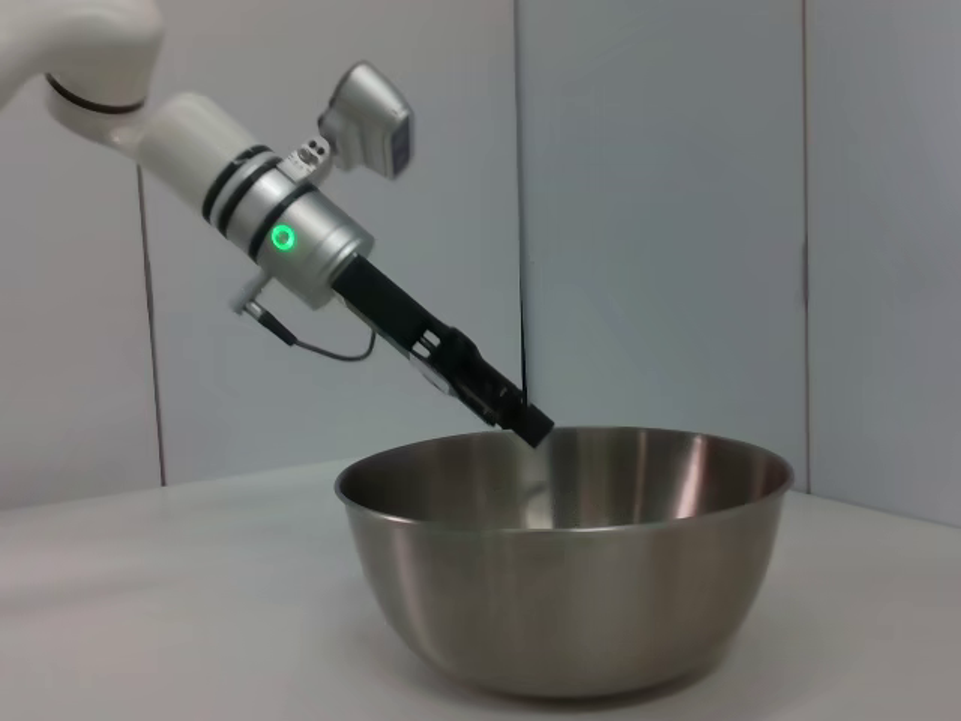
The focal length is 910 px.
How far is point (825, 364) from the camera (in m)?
0.708
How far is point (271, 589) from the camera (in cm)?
56.1
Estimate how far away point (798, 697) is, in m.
0.399
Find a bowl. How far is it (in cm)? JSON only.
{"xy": [592, 564], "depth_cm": 36.2}
